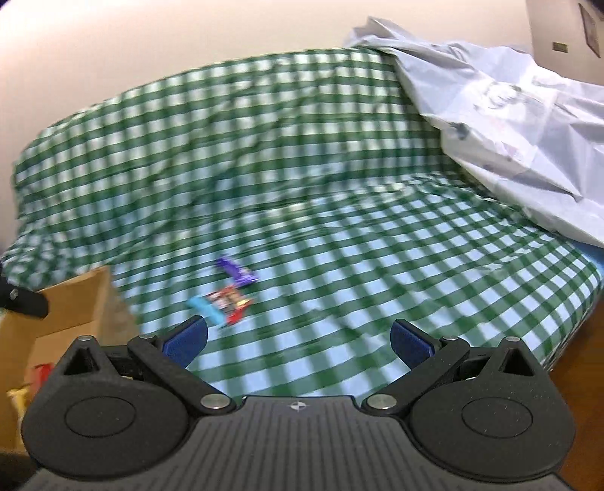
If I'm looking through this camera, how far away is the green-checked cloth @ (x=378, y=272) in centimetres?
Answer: 50.7
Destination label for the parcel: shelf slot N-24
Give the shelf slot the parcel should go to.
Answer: The parcel should go to shelf slot N-24.
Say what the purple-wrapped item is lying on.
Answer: the green-checked cloth
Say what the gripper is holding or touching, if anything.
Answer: The gripper isn't holding anything.
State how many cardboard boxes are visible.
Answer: one
